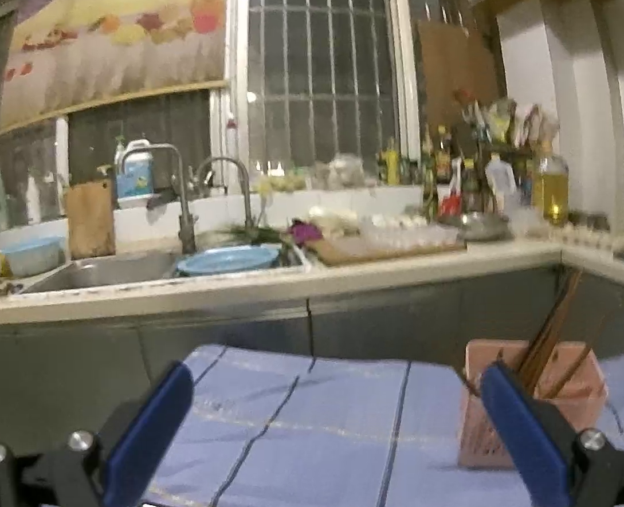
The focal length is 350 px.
Give me the range from the camera to the blue-clothed tabletop at pixel 308,460. A rough figure will do. 35 centimetres.
Determine whether point 410,318 or the sink at pixel 113,268 is closer to the camera. Point 410,318.
Which is nearer to the camera, would you say: point 552,172 or point 208,136? Point 552,172.
Is point 435,71 more distant from the camera than 180 centimetres? (Y/N) N.
How far are point 481,74 and the blue-clothed tabletop at pixel 308,460 from each other? A rough figure will do. 165 centimetres.
What's the distance to point 497,129 from the camera position? A rough figure will do. 114 centimetres.
Point 481,74 closer than point 129,225? (Y/N) N.
Distance between the sink at pixel 113,268 and point 208,136 please
A rough figure will do. 58 centimetres.
